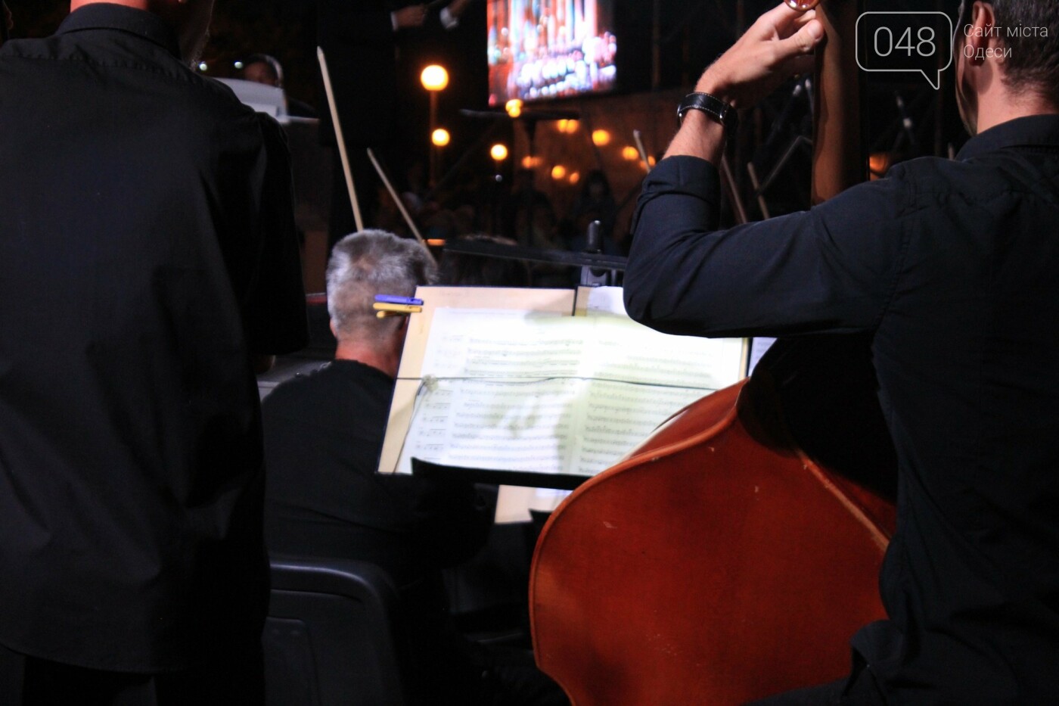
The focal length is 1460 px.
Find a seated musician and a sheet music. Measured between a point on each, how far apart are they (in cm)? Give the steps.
Seated musician: pixel (371, 500), depth ≈ 228.4 cm
Sheet music: pixel (554, 387), depth ≈ 213.6 cm
Gap in the image plane ≈ 33.6 cm
Depth gap = 228.4 - 213.6 = 14.8 cm
Straight-line distance = √(gap in the image plane² + depth gap²) = √(33.6² + 14.8²) = 36.7 cm
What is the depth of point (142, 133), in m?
1.66
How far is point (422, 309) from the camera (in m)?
2.25
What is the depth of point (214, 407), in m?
1.69
